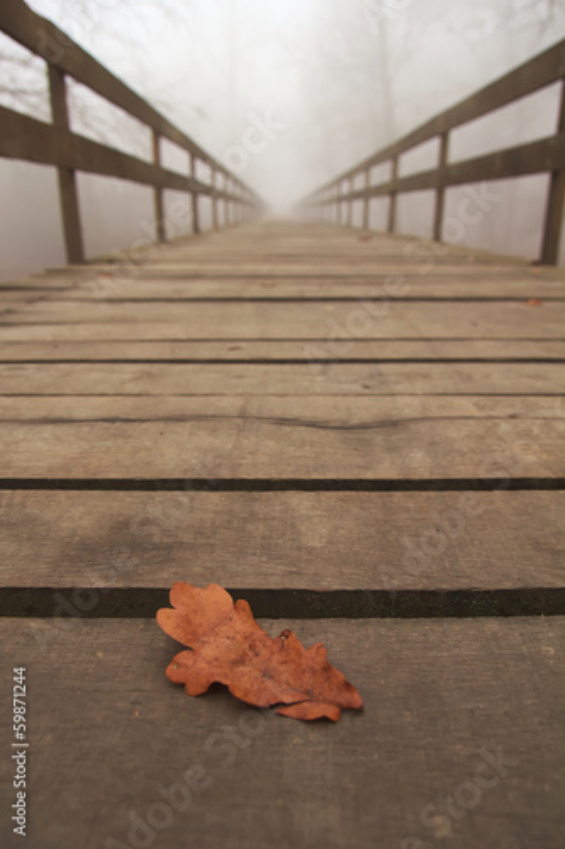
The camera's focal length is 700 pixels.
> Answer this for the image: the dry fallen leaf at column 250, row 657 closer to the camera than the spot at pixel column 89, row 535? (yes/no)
Yes
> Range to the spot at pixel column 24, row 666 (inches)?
About 11 in
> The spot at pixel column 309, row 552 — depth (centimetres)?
About 32 cm
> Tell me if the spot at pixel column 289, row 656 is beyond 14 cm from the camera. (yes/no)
Yes
